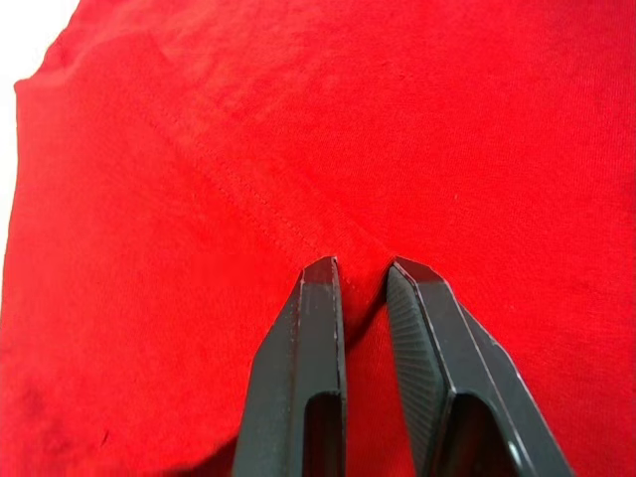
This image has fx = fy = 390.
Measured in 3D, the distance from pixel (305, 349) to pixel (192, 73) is 12.5 centimetres.
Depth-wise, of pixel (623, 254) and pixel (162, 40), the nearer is pixel (623, 254).
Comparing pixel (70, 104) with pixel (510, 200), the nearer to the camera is pixel (510, 200).
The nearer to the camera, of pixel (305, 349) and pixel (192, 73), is pixel (305, 349).
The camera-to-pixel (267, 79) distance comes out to 14.0 centimetres.
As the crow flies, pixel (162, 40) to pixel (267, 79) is 5.5 centimetres.
